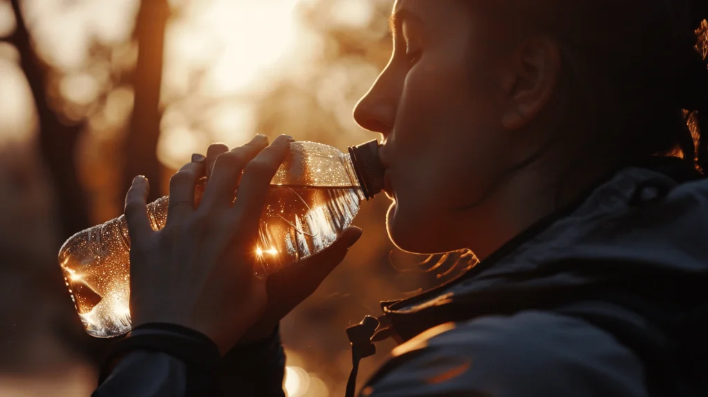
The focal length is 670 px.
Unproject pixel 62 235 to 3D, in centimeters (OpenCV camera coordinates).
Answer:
(-246, 31, 563)

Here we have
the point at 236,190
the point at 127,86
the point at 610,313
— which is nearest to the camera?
the point at 610,313

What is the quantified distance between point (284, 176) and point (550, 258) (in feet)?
3.77

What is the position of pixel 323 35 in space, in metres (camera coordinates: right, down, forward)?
(-0.37, -1.94, 7.93)

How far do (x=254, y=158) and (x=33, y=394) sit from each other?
3657 mm

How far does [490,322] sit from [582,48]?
0.79 metres

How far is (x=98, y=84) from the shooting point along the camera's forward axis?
6.60 meters

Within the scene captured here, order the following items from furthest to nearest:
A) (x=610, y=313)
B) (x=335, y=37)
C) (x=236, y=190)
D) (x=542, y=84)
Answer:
1. (x=335, y=37)
2. (x=236, y=190)
3. (x=542, y=84)
4. (x=610, y=313)

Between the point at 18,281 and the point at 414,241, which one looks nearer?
the point at 414,241

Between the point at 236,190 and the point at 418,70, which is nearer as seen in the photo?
the point at 418,70

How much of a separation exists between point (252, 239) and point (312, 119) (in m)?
6.62

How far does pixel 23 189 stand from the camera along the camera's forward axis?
593cm

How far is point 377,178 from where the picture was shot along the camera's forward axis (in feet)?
6.16

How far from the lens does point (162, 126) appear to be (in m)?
6.74

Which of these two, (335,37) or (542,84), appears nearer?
(542,84)

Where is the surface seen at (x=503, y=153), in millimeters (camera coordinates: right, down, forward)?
(366, -109, 1629)

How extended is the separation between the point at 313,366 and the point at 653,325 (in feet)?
63.0

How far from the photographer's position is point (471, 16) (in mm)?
1654

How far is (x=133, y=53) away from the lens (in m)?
6.77

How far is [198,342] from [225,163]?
50 centimetres

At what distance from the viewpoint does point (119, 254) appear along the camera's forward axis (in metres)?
2.36

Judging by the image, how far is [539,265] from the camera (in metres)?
1.19

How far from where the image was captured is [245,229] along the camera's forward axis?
1.71 meters
